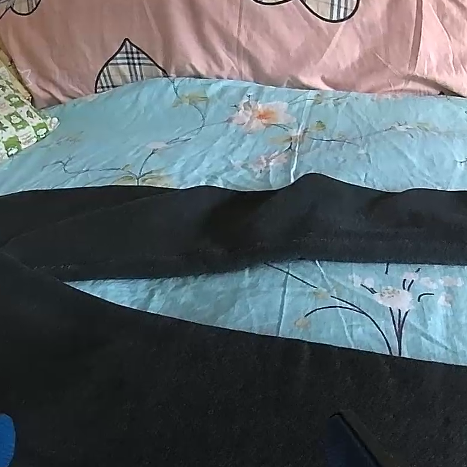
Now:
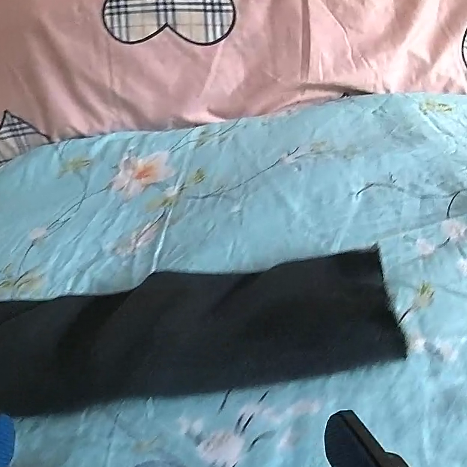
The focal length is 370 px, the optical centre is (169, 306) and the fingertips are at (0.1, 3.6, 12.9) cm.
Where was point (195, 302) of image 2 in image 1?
[346, 201]
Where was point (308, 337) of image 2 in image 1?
[448, 234]
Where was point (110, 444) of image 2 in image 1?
[285, 292]
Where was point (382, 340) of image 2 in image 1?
out of view
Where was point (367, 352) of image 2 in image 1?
out of view
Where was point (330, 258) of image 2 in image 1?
[452, 192]
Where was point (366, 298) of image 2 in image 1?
out of view
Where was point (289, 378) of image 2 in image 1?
[434, 261]
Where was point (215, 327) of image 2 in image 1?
[369, 220]
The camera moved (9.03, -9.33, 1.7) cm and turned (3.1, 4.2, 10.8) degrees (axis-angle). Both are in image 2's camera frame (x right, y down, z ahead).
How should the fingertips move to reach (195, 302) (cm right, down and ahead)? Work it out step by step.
In image 1: (346, 201)
Lens distortion: too large to triangulate
Depth by eye ≈ 25.9 cm
Right of the camera = (x − centre x) × depth / focal length = (195 − 169) × 25.9 / 370 = 1.8 cm
Down from the camera = (y − centre y) × depth / focal length = (302 − 306) × 25.9 / 370 = -0.3 cm
From the fingertips = (right, down, depth) − fingertips = (1.8, -0.3, 25.9) − (0.1, 3.6, 12.9) = (1.7, -3.9, 13.0) cm
Between the fingers? no
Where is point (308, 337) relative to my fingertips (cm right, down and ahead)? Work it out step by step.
In image 1: (448, 234)
Lens distortion: too large to triangulate
Depth by eye ≈ 20.2 cm
Right of the camera ≈ 8.0 cm
Down from the camera ≈ 1.8 cm
From the fingertips = (right, down, depth) − fingertips = (8.0, 1.8, 20.2) − (0.1, 3.6, 12.9) = (7.9, -1.8, 7.3) cm
Between the fingers? no
